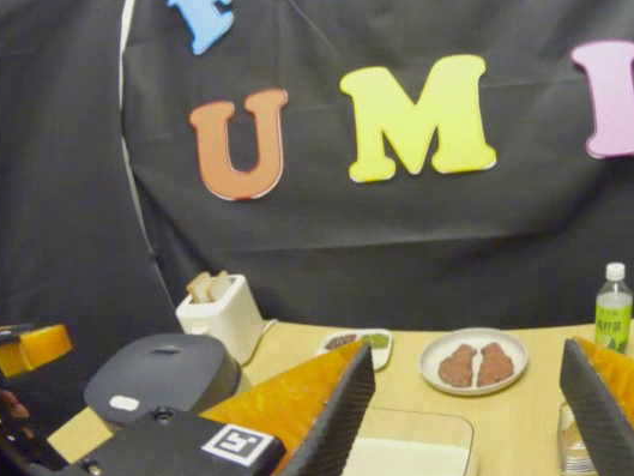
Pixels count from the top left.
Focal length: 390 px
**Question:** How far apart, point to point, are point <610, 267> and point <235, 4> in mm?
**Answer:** about 1159 millimeters

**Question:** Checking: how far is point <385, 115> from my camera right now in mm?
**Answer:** about 875 millimeters

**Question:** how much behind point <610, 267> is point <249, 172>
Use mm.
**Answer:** about 548 millimeters

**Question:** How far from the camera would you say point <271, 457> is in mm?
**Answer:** about 76 millimeters

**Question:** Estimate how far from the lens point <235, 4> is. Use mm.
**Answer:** about 892 millimeters

